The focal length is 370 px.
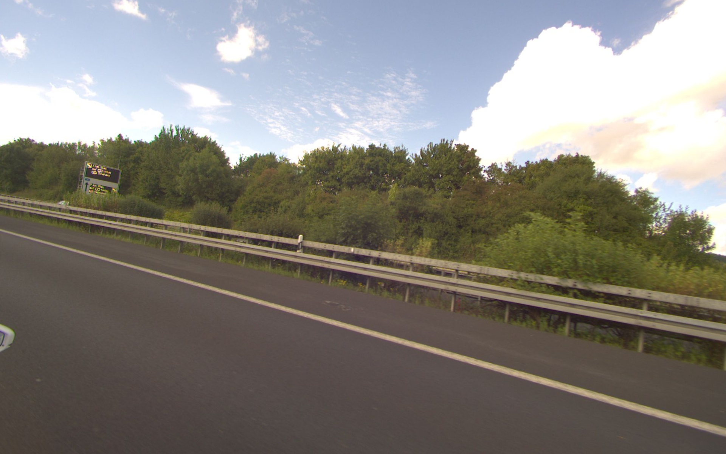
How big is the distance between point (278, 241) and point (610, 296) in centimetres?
1073

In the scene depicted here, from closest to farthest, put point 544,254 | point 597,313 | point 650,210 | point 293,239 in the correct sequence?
point 597,313 < point 544,254 < point 293,239 < point 650,210

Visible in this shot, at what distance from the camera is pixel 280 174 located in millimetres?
49520

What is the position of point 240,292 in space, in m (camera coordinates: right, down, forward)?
(-2.68, 1.14, 8.03)

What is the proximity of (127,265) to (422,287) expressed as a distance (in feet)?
27.9

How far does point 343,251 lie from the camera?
37.9 feet

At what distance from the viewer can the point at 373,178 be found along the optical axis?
42580 mm

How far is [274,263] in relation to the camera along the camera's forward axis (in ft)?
43.5

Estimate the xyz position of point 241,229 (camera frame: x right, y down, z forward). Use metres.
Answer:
(-4.87, -0.30, 14.73)

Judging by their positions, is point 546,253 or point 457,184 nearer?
point 546,253

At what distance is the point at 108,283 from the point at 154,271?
2.06 meters

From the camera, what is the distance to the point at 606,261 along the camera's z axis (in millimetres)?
8133

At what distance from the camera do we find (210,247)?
1711cm

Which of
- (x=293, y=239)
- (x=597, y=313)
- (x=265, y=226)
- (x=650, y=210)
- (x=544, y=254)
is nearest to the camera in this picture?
(x=597, y=313)

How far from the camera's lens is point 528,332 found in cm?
753

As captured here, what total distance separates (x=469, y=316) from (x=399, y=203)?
81.4 feet

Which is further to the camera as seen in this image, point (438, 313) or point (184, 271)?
point (184, 271)

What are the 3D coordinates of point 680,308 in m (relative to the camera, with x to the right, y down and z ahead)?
(6.50, 1.41, 7.69)

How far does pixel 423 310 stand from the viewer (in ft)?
28.3

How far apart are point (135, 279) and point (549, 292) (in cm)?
909

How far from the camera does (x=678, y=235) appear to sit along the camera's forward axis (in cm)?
2841

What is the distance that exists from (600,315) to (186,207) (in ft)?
184
